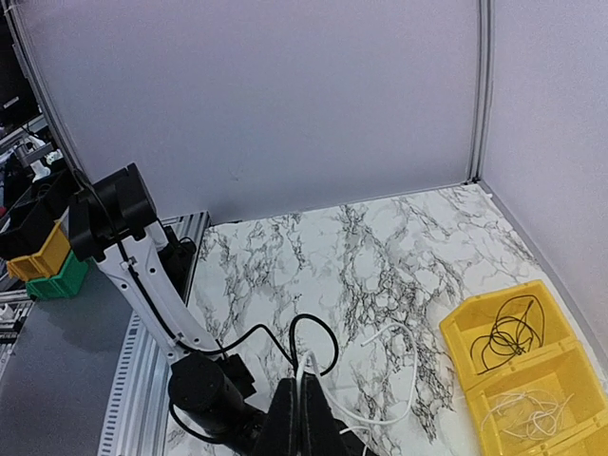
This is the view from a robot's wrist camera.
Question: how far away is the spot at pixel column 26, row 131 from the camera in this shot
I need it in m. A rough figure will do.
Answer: ~0.69 meters

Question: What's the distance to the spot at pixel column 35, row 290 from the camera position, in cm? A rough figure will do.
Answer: ~64 centimeters

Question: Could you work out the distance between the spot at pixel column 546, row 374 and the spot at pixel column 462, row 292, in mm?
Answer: ~213 millimeters

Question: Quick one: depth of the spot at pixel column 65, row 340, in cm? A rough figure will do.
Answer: ~57 centimeters

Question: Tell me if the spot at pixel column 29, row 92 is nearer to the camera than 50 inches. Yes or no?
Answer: Yes

